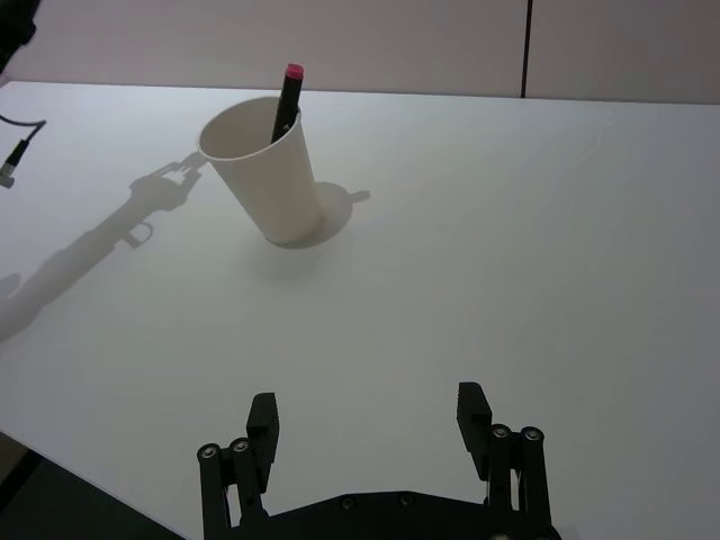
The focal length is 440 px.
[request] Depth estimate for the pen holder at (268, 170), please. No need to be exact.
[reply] Around 35 centimeters
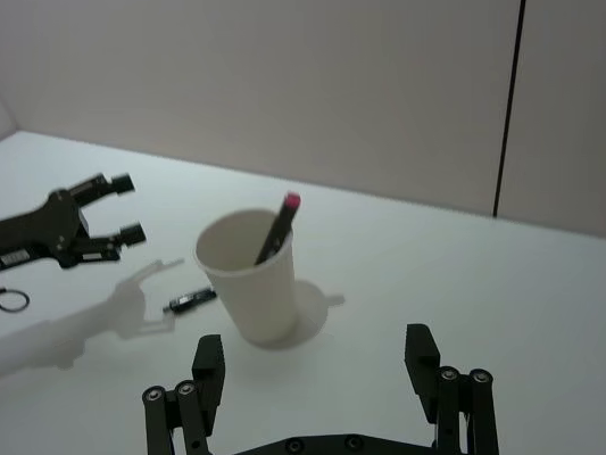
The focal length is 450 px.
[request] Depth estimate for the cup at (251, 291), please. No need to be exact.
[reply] Around 38 centimeters
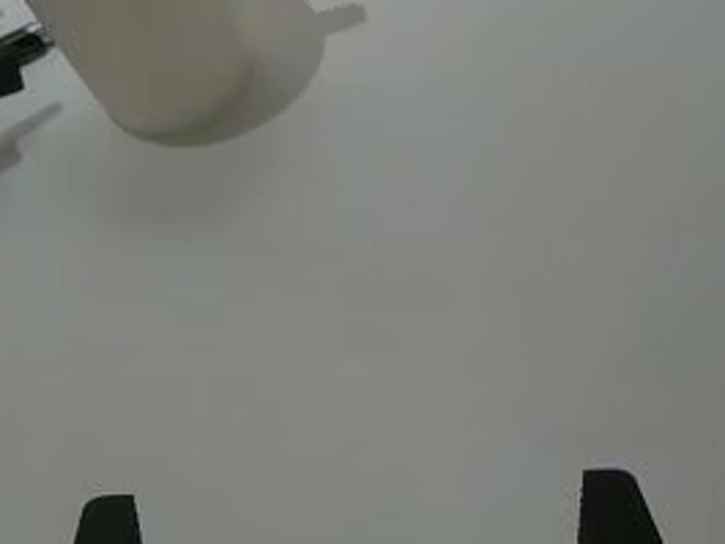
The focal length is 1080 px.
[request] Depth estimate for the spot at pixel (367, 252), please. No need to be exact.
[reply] Around 38 centimeters
